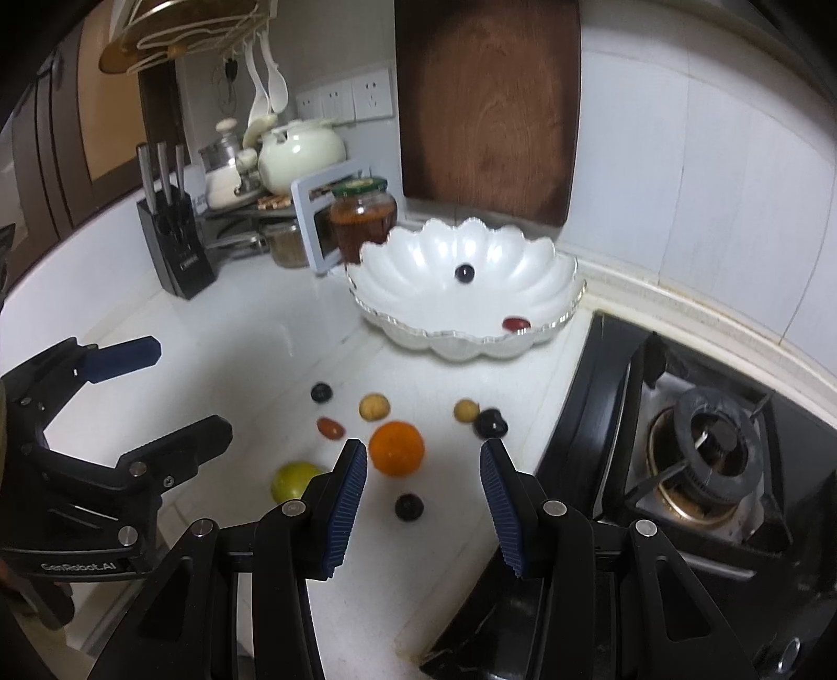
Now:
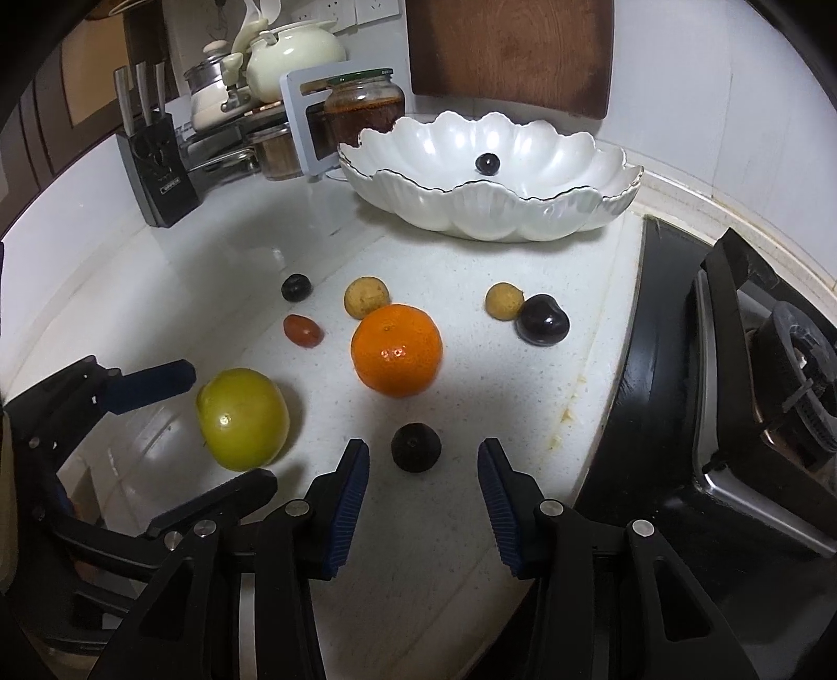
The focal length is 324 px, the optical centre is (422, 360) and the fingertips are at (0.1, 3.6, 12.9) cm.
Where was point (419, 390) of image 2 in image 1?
[411, 472]
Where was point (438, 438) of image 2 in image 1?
[422, 503]
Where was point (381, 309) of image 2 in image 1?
[387, 425]
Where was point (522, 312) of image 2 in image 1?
[477, 418]
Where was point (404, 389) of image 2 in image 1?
[401, 472]
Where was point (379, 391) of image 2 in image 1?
[385, 473]
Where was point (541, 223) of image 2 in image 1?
[497, 347]
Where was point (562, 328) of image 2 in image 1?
[502, 431]
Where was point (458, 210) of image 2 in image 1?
[436, 344]
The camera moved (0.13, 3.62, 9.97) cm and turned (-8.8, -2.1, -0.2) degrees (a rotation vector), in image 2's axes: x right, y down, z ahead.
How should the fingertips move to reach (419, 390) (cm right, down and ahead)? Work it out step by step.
Same point in image 1: (411, 472)
Lens distortion: too large to triangulate
Depth by eye: about 15.3 cm
Right of the camera = (x - centre x) * depth / focal length = (419 - 422) * 15.3 / 324 = -0.1 cm
Down from the camera = (y - centre y) * depth / focal length = (390 - 360) * 15.3 / 324 = 1.4 cm
Offset = (right, down, depth) - fingertips = (-0.1, 1.4, 15.3) - (0.1, 3.6, 12.9) = (-0.2, -2.2, 2.4) cm
Between the fingers? no
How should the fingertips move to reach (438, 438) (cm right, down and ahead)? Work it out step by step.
Same point in image 1: (422, 503)
Lens distortion: small
Without the rotation = (422, 503) rotated by (8.8, 2.1, 0.2) degrees = (433, 447)
Parallax in y = 447 - 438 = 9 px, too small to triangulate
Depth by eye: about 14.0 cm
Right of the camera = (x - centre x) * depth / focal length = (438 - 422) * 14.0 / 324 = 0.7 cm
Down from the camera = (y - centre y) * depth / focal length = (438 - 360) * 14.0 / 324 = 3.4 cm
Offset = (right, down, depth) - fingertips = (0.7, 3.4, 14.0) - (0.1, 3.6, 12.9) = (0.6, -0.2, 1.1) cm
Between the fingers? maybe
